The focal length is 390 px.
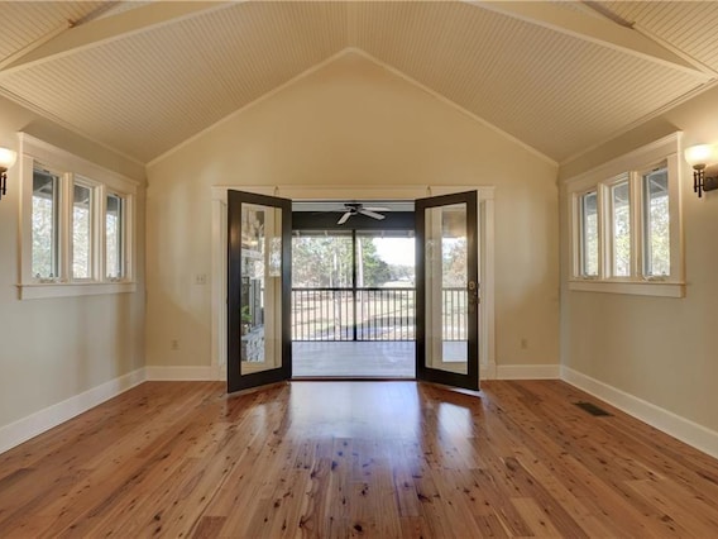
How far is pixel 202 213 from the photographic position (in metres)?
4.26

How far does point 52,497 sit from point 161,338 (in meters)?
2.35

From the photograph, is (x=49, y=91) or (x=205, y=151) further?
(x=205, y=151)

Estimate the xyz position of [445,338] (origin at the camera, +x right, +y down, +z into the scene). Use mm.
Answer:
(919, 733, 4172)

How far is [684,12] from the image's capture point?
2244 mm

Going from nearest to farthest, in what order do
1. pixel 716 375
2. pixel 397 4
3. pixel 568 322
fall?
pixel 716 375 < pixel 397 4 < pixel 568 322

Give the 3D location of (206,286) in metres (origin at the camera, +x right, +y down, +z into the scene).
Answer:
(-1.66, 0.19, 4.23)

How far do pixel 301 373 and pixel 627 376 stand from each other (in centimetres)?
320

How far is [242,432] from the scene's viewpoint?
9.38 feet

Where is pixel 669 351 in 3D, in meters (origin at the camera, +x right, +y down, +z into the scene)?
(2.26, 0.59, 2.88)

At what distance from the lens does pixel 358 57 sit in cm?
427

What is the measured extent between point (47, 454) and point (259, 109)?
359 centimetres

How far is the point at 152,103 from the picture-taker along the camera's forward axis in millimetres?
3370

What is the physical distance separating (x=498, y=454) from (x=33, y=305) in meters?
3.37

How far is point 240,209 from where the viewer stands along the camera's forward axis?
3.91 m

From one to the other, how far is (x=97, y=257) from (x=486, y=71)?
391 cm

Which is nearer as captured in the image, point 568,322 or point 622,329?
point 622,329

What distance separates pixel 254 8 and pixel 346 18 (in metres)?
1.02

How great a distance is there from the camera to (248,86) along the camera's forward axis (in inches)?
155

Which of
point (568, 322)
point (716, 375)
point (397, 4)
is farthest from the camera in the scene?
point (568, 322)

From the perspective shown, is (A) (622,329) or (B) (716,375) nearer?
(B) (716,375)

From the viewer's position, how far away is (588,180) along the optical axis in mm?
3811

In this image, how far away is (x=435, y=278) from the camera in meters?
4.23
